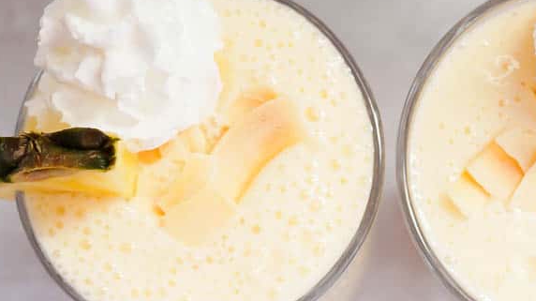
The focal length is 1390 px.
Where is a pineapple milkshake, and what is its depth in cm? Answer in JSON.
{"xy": [188, 154], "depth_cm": 32.5}
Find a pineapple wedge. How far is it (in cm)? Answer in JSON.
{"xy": [41, 165], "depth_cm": 30.1}
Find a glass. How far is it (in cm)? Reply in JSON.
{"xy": [471, 299], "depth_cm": 31.9}
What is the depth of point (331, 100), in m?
0.335
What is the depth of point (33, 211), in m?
0.329
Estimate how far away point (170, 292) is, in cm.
32.2
